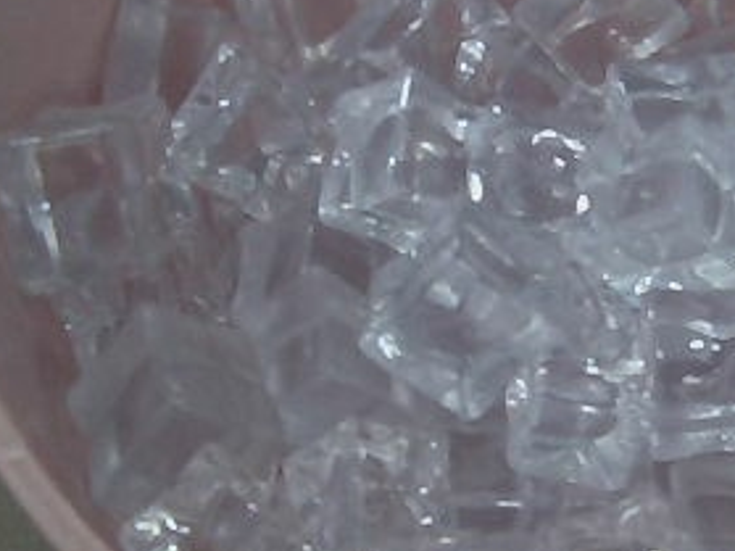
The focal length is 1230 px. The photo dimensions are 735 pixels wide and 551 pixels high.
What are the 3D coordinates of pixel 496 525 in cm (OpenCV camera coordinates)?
(1.9, 3.7, 17.8)

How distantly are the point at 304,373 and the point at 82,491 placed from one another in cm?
3.8

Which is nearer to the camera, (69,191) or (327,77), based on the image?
(69,191)

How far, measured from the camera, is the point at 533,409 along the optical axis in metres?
0.18

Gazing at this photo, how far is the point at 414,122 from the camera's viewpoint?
0.644ft

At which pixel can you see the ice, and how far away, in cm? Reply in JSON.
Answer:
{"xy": [594, 367], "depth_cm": 18.5}

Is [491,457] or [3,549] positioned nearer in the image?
[491,457]

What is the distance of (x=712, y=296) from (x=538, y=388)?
0.03 meters

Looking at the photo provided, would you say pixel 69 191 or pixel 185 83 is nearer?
pixel 69 191

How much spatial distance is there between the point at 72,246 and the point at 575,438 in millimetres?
78

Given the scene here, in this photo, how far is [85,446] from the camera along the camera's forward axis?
17.1cm

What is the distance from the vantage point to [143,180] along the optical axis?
7.40 inches

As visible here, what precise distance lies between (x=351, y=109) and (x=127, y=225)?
0.133ft

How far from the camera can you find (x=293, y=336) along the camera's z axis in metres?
0.19

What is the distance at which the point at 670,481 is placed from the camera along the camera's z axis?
0.587ft

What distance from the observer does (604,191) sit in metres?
0.19

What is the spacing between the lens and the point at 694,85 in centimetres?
20.9

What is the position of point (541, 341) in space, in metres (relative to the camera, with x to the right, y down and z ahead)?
(0.026, 0.010, 0.185)
